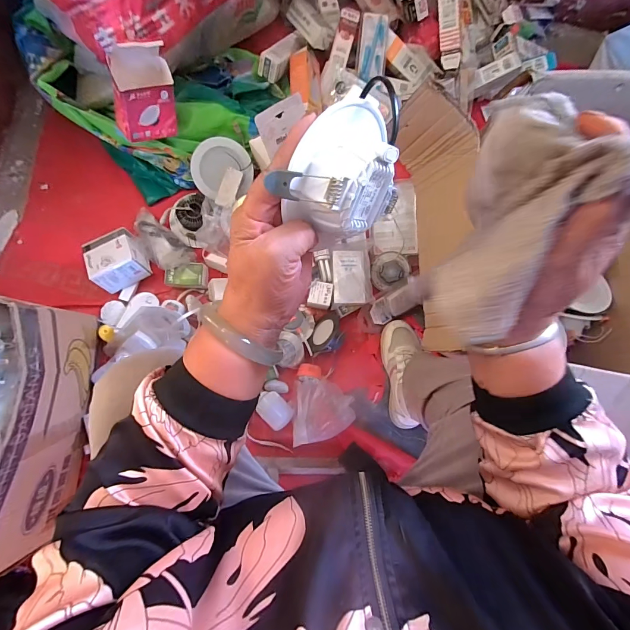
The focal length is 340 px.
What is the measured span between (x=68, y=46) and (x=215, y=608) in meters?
1.073

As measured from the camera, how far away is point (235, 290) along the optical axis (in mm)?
238

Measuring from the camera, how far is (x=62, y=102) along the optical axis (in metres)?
0.670

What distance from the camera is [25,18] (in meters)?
0.725

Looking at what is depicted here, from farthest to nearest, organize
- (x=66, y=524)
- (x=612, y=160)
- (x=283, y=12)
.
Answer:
(x=283, y=12), (x=66, y=524), (x=612, y=160)

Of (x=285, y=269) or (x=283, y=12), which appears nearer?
(x=285, y=269)

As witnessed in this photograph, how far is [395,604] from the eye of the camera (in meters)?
0.197

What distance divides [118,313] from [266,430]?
411mm

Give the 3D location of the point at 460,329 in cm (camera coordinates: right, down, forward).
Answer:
(9.0, 0.9, 21.2)

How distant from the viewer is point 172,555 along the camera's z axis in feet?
0.655

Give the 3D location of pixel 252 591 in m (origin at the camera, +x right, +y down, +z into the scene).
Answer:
(-0.038, 0.169, 0.212)

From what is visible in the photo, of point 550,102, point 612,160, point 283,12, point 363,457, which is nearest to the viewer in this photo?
point 612,160

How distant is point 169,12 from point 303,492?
2.750ft

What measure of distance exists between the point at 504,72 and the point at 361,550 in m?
1.066

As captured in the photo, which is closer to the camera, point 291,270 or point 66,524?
point 291,270

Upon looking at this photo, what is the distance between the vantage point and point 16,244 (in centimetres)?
77.6

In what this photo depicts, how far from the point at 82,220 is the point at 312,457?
78.0 cm

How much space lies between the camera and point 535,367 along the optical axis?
0.825 ft

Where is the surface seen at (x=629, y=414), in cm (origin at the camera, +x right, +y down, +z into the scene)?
(46.4, 14.7, 50.6)

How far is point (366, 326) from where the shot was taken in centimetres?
80.8

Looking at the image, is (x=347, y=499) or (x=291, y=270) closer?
(x=291, y=270)

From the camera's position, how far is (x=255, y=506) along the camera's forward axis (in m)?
0.283

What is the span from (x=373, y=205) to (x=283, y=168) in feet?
0.257
